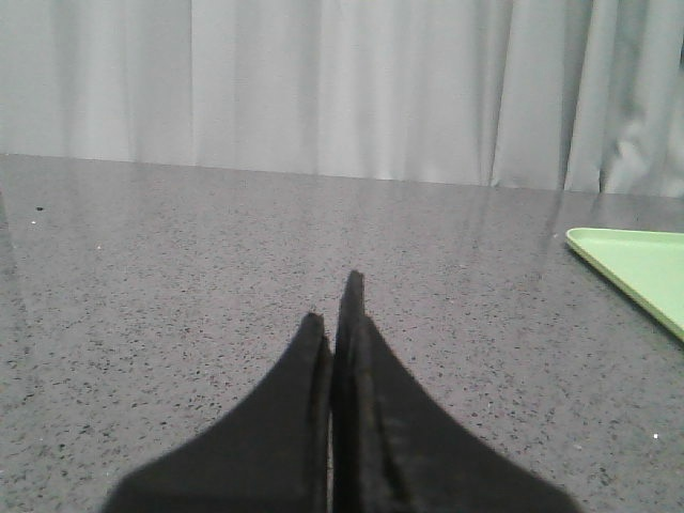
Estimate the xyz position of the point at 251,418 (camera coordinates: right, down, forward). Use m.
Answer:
(-0.013, 0.026, 0.074)

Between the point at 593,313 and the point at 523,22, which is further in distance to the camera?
the point at 523,22

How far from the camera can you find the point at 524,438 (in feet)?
0.845

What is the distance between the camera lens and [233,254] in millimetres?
460

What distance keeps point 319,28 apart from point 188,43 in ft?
0.595

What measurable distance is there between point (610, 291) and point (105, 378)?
38.3cm

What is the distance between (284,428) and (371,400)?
1.6 cm

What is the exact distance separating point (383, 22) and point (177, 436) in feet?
2.064

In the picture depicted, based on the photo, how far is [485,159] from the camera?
0.783 metres

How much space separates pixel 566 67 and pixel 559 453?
62.9cm

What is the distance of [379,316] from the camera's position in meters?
0.367

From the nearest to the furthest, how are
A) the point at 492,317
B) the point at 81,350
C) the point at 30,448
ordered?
the point at 30,448 < the point at 81,350 < the point at 492,317

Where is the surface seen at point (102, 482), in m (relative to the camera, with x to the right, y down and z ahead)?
(-0.098, 0.102, 0.215)

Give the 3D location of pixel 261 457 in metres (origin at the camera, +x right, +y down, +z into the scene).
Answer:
(-0.010, 0.027, 0.063)

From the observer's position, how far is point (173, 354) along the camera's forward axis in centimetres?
30.7

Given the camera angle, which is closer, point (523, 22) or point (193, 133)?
point (523, 22)

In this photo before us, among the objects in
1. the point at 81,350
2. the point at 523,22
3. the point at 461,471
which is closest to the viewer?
the point at 461,471

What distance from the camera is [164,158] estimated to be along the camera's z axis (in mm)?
782

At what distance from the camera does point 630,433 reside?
26.6 centimetres

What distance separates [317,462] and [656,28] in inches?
33.15

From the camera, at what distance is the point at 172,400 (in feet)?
0.877

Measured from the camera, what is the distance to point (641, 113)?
76.1cm

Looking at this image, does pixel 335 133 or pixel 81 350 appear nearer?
pixel 81 350
